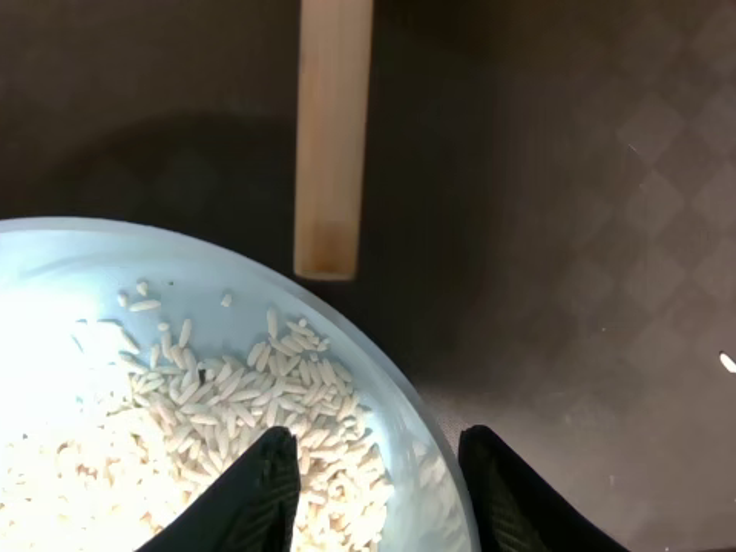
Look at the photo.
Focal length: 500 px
1. the camera and pixel x=686, y=114 more than 0.06m apart?
(A) Yes
(B) No
A
2. How far away from the viewer does pixel x=52, y=201 sit?
(A) 0.241m
(B) 0.111m
B
3. How far from the camera would you say pixel x=178, y=315 is?
(A) 0.107m
(B) 0.151m
A
4. Give me the depth of pixel x=361, y=252.
(A) 0.115m
(B) 0.171m
A
5. At what distance from the camera does pixel x=230, y=215 appear?
(A) 0.941m
(B) 0.464m
(C) 0.229m
(D) 0.113m
D
